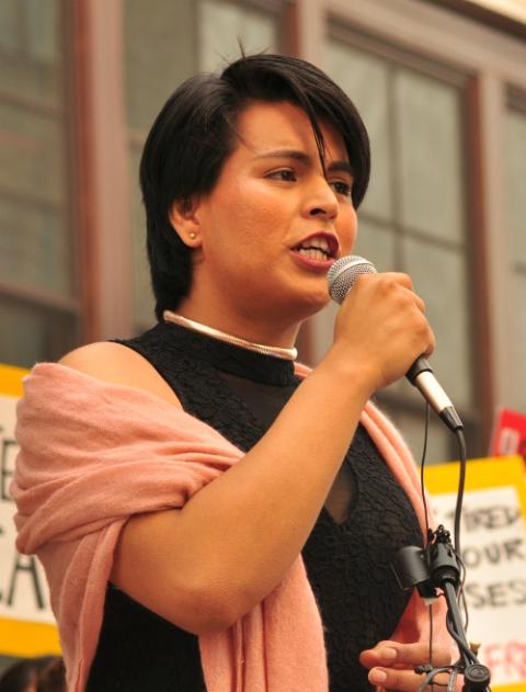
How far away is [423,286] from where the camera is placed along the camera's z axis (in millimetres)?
17371

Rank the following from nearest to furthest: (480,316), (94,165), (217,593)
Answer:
(217,593), (94,165), (480,316)

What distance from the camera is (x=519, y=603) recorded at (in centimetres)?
1170

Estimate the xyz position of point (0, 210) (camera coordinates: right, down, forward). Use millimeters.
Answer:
(-1064, -551, 13973)

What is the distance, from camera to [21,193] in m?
14.2

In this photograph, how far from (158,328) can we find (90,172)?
27.9 feet

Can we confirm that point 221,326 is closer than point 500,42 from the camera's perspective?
Yes

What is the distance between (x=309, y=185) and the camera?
5971 mm

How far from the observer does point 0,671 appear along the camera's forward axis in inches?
483

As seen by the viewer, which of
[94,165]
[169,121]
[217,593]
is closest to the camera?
[217,593]

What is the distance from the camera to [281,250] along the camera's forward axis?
587 cm

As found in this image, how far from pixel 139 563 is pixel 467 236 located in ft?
42.0

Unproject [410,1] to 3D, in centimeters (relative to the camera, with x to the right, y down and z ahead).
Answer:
(76, -179, 1788)

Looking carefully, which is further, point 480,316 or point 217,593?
point 480,316

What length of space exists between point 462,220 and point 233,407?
12.2 m

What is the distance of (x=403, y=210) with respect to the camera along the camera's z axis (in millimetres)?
17511

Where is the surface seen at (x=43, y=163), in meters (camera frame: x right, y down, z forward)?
(-0.92, -0.76, 14.47)

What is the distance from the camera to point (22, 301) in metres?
14.1

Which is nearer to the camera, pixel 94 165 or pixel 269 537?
pixel 269 537

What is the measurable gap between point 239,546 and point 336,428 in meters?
0.27

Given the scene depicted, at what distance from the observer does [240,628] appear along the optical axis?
17.8 ft

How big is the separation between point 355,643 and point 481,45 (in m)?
13.0

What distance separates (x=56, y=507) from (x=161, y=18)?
1027 centimetres
